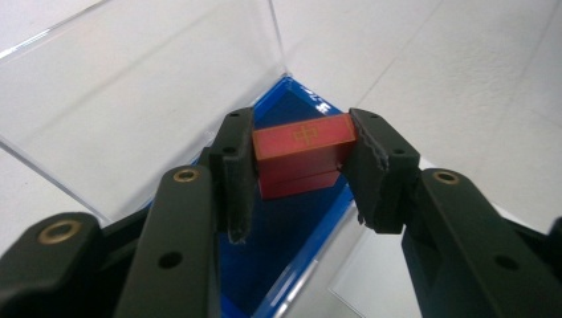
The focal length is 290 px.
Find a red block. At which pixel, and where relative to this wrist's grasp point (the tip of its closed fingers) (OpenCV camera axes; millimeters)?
(301,149), offset (1, 2, -27)

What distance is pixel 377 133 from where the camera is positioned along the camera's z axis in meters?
0.080

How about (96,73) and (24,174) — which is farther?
(96,73)

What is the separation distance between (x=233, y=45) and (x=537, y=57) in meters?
0.262

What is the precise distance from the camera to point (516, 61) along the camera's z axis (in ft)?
0.805

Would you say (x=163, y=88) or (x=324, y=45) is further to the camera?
(x=324, y=45)

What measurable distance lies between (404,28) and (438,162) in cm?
13.2

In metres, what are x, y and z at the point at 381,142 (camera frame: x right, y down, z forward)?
(0.026, -0.004, 0.076)

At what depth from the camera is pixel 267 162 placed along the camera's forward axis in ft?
0.270

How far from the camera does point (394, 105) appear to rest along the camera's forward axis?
8.28 inches

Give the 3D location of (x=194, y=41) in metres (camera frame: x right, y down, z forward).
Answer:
(-0.067, -0.091, 0.221)

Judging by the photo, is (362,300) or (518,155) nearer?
(362,300)

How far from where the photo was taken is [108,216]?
0.516 ft

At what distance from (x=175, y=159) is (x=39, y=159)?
0.258ft

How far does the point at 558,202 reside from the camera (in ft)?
0.610

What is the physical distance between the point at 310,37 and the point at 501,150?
164mm

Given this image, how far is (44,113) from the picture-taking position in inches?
7.17

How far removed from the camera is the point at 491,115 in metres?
0.215

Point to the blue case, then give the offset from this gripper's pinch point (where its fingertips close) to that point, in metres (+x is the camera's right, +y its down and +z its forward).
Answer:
(292, 225), offset (0.001, 0.039, 0.041)
